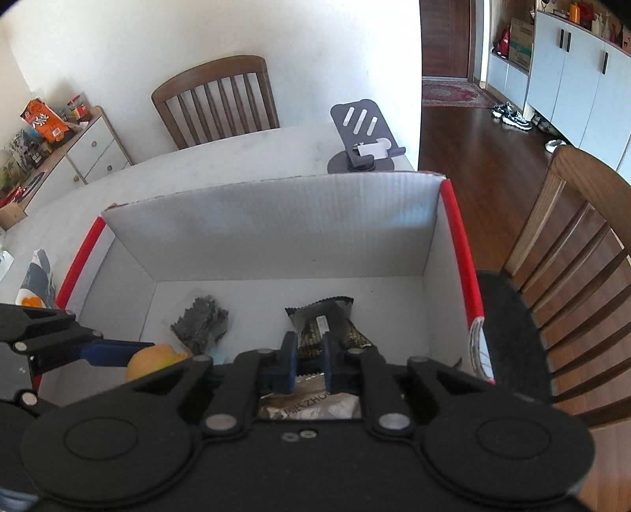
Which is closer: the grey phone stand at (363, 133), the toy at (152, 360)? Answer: The toy.
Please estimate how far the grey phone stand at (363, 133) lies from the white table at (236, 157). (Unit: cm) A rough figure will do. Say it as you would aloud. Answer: Twenty-one centimetres.
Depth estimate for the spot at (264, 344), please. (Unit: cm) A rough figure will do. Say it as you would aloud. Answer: Twenty-three centimetres.
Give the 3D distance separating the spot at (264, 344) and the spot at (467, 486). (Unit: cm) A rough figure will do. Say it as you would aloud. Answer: Twenty-one centimetres.
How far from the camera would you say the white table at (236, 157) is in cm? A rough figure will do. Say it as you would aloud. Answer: Forty-one centimetres.
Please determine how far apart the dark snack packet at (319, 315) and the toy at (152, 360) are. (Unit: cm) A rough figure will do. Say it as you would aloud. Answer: Eleven centimetres.
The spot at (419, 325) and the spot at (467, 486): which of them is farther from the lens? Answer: The spot at (419, 325).
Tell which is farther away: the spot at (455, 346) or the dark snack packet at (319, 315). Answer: The dark snack packet at (319, 315).
